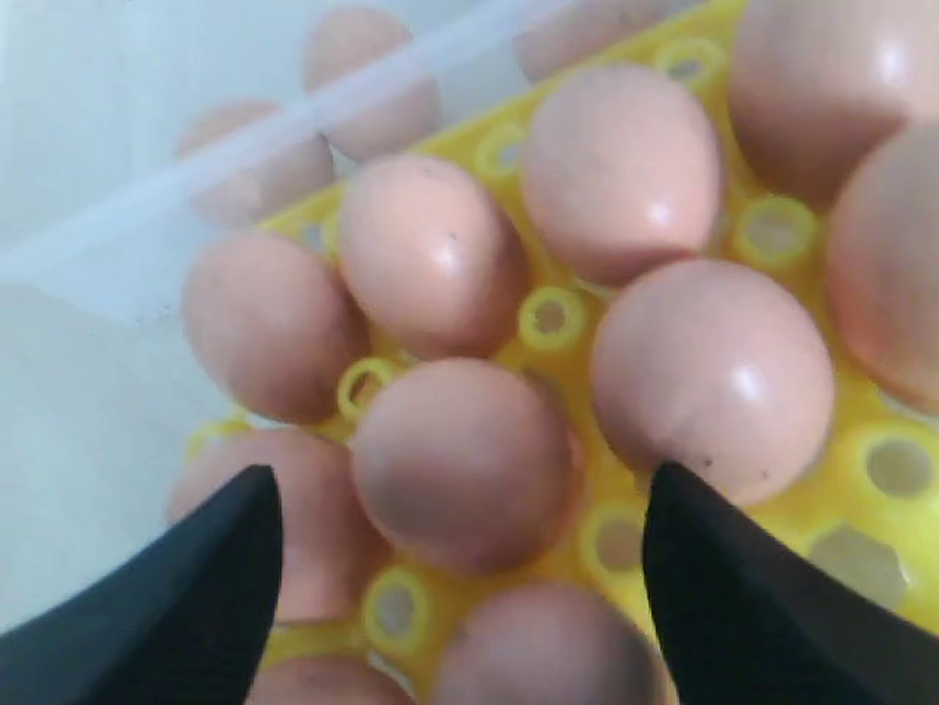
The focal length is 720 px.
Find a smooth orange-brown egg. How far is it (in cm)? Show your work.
Location: (462, 464)
Opposite edges: (365, 415), (562, 514)
Span in pixels = √((562 - 365)² + (514 - 415)²) = 220 px
Physical span ≈ 4.2 cm
Distance from the camera = focal length × physical span / span in pixels = 720 × 4.2 / 220 = 13.7 cm
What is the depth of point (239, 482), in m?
0.104
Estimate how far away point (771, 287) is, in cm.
12.5
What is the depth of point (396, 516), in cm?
13.2
